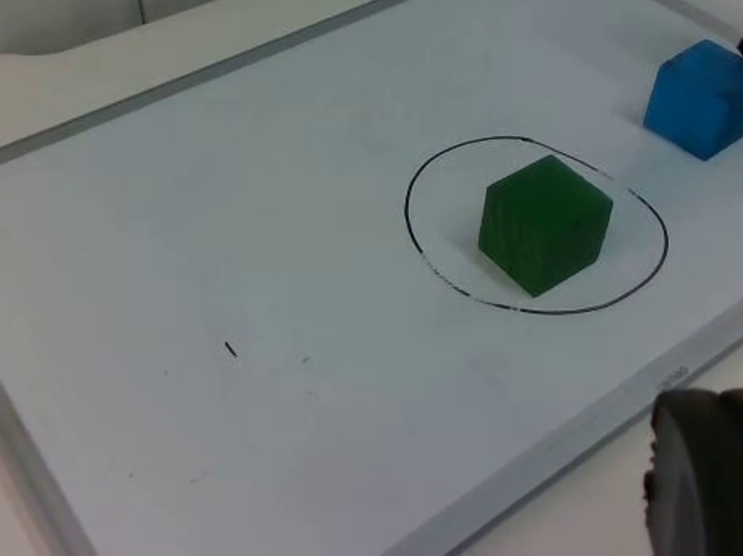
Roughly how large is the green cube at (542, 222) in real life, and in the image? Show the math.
True size ~ 6.9 cm
Opposite edges: (497, 182), (588, 263)
Size in pixels = sqrt((588 - 497)**2 + (263 - 182)**2) = 122 px
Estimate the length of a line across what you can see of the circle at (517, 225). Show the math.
True size ~ 15.3 cm
Opposite edges: (409, 182), (652, 279)
Size in pixels = sqrt((652 - 409)**2 + (279 - 182)**2) = 262 px
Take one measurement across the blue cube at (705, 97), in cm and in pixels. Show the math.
True size ~ 6.4 cm
Opposite edges: (681, 146), (728, 51)
Size in pixels = sqrt((728 - 681)**2 + (146 - 51)**2) = 106 px
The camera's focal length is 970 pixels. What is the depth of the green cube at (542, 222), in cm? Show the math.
Distance = focal length * true size / size in pixels = 970 * 6.9 / 122 = 54.9 cm
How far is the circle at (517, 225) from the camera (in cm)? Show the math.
Distance = focal length * true size / size in pixels = 970 * 15.3 / 262 = 56.6 cm
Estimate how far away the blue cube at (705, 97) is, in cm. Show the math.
Distance = focal length * true size / size in pixels = 970 * 6.4 / 106 = 58.6 cm
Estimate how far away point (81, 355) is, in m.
0.51
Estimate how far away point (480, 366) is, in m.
0.49
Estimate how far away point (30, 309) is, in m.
0.53
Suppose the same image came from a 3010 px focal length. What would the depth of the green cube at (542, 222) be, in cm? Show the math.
Distance = focal length * true size / size in pixels = 3010 * 6.9 / 122 = 170.2 cm
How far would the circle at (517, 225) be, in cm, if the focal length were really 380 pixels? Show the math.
Distance = focal length * true size / size in pixels = 380 * 15.3 / 262 = 22.2 cm
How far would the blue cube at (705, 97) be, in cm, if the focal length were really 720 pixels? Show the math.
Distance = focal length * true size / size in pixels = 720 * 6.4 / 106 = 43.5 cm
